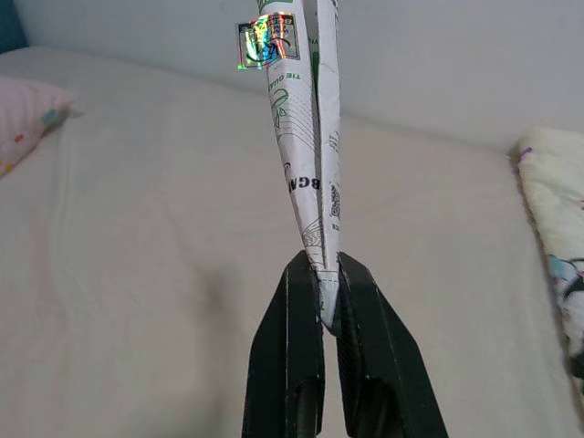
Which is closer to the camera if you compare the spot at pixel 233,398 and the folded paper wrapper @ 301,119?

Going with the folded paper wrapper @ 301,119.

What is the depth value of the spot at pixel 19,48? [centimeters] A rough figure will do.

Close to 97 cm.

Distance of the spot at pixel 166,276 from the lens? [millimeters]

It's about 490 mm away.

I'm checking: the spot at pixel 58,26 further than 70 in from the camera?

No

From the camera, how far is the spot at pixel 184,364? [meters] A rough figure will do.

About 0.41 m.

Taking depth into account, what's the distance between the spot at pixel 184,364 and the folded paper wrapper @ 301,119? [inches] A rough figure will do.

15 in or so.

